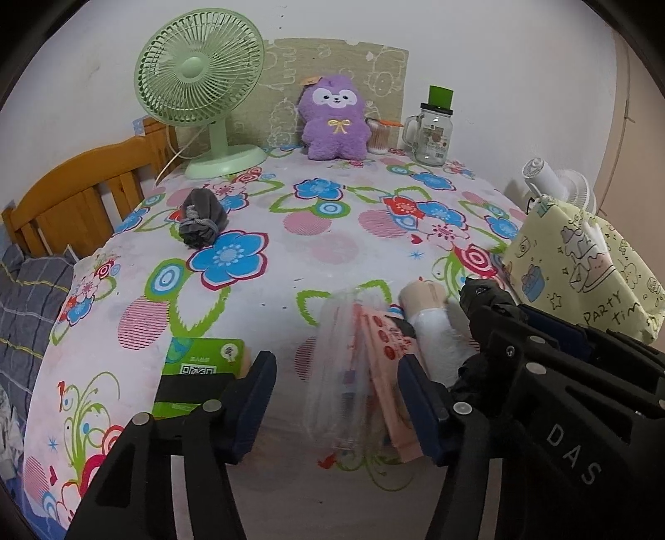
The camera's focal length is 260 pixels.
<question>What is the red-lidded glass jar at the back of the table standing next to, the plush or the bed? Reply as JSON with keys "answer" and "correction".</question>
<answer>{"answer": "nearer the plush", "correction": "the jar's lid is green, not red"}</answer>
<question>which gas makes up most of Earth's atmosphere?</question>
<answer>nitrogen</answer>
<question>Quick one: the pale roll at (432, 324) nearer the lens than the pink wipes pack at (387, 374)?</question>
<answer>Nope</answer>
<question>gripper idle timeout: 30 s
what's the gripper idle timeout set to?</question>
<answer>The gripper idle timeout is set to 30 s.</answer>
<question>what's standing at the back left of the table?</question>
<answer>a pale green fan</answer>
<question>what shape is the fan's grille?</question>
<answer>The fan's grille is round.</answer>
